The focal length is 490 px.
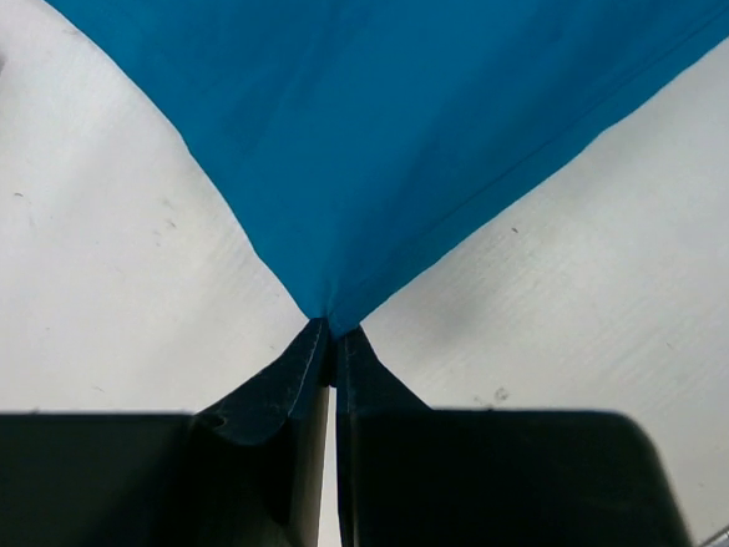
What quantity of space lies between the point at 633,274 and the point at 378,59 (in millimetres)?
153

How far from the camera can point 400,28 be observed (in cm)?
20.3

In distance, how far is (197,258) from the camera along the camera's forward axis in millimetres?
248

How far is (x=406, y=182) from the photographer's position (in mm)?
219

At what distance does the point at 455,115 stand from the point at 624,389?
15.8cm

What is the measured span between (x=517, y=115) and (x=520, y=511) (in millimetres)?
201

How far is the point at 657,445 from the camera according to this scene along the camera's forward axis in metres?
0.248

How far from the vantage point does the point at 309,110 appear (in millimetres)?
219

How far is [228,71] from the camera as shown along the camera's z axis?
221 millimetres

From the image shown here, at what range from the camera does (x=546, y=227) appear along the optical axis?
0.228m

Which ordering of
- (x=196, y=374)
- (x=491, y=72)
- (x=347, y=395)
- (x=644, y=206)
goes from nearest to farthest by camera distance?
(x=347, y=395)
(x=491, y=72)
(x=644, y=206)
(x=196, y=374)

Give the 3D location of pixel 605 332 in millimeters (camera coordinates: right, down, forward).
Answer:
(116, 28, 237)

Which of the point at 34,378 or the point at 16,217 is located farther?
the point at 34,378

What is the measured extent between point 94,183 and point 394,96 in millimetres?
157

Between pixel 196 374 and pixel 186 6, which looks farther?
pixel 196 374

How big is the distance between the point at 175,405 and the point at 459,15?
0.793 ft

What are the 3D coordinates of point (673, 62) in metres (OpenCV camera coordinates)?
(0.128, -0.087, 0.202)

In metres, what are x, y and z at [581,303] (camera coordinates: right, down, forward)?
(0.104, 0.014, 0.235)

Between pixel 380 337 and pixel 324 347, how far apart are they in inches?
5.21

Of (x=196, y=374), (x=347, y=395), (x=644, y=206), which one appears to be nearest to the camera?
(x=347, y=395)

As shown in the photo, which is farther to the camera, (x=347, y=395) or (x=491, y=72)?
(x=491, y=72)

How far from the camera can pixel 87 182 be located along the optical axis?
24.4cm

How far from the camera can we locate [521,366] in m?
0.245
